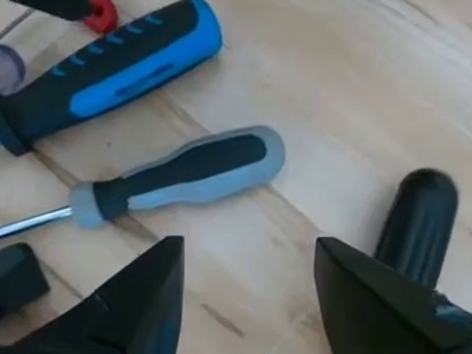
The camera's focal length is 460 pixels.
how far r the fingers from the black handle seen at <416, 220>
Around 11.7 cm to the black handle seen at <416, 220>.
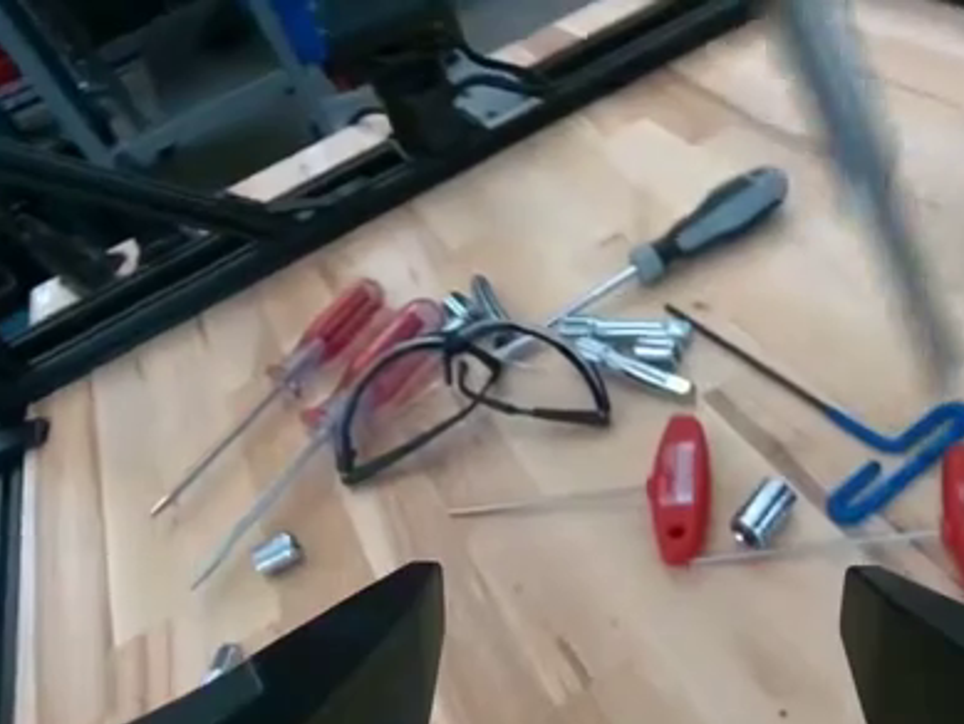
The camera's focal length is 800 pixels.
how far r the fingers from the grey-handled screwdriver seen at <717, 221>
Around 37.7 cm to the grey-handled screwdriver seen at <717, 221>.
